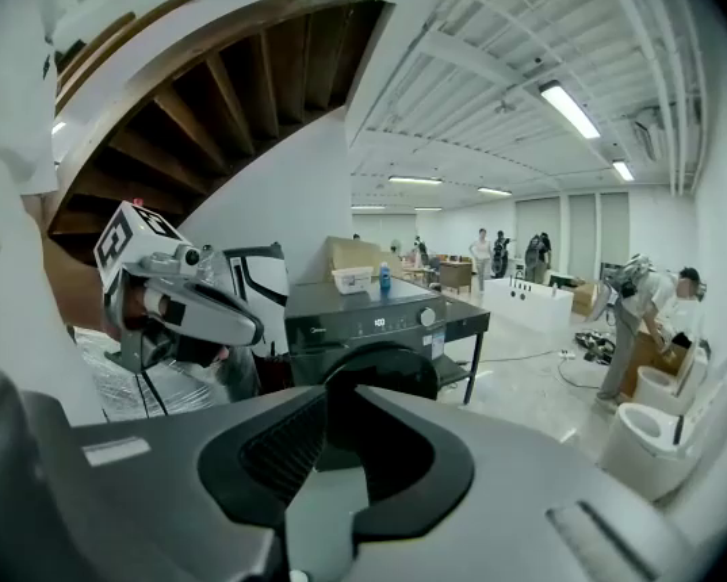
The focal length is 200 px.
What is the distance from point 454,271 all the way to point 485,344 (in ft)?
7.04

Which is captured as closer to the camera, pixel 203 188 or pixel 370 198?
pixel 203 188

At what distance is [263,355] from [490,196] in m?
5.82

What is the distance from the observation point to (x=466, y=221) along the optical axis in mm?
4839

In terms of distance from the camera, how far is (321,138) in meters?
1.71

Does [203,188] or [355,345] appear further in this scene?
[203,188]

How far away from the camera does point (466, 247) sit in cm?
486.3

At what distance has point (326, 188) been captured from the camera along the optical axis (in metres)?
1.88

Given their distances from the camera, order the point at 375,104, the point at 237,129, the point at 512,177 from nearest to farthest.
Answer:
1. the point at 237,129
2. the point at 375,104
3. the point at 512,177

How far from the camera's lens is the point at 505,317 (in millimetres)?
3253

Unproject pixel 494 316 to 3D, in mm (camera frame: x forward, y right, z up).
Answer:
(3438, 2391, -452)

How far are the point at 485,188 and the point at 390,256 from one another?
14.100 feet

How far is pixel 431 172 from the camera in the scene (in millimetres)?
4092

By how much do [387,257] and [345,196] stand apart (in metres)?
0.88

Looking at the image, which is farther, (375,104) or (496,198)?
(496,198)

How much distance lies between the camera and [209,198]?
4.867ft

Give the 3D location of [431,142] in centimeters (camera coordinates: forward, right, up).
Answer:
(276.5, 111.5, 231.3)

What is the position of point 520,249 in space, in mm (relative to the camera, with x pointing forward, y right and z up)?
(4379, 3844, 982)

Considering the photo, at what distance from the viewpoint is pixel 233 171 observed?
1475 millimetres

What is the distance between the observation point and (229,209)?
1584 mm

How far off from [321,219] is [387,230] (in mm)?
3509

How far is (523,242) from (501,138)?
9.282ft

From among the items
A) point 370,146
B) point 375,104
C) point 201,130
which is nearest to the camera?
point 201,130
